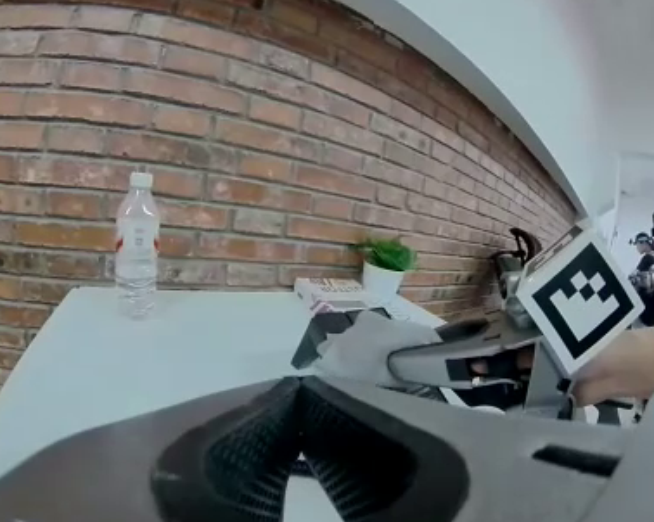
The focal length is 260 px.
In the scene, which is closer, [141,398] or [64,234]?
[141,398]

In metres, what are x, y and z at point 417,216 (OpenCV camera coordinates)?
(0.283, -0.135, 0.794)

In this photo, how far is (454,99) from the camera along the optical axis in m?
0.74

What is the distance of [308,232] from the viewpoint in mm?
610

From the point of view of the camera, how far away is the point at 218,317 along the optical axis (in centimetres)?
43.4

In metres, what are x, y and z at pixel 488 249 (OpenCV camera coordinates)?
(0.739, -0.046, 1.116)

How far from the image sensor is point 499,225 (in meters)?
1.11

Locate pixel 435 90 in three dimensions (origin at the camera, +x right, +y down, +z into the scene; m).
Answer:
(0.342, -0.514, 0.692)

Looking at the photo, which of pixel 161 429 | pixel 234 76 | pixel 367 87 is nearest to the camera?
pixel 161 429

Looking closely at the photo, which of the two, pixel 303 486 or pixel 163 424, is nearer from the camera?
pixel 163 424

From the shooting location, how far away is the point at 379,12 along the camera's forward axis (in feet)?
1.47

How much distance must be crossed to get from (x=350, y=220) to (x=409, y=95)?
39.8 cm

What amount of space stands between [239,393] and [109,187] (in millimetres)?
487

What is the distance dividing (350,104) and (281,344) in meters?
0.55

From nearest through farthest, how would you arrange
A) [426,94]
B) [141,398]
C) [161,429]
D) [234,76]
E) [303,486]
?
1. [161,429]
2. [303,486]
3. [141,398]
4. [234,76]
5. [426,94]

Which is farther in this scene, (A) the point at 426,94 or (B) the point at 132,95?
(A) the point at 426,94

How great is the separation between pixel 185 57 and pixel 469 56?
2.240 feet

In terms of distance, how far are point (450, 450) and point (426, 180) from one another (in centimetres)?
82.3

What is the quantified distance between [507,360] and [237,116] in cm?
54.7

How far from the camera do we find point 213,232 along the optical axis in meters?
0.49

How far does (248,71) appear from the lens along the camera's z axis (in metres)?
0.43

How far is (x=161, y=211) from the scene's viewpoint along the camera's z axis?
429mm

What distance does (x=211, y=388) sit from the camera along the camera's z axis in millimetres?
275
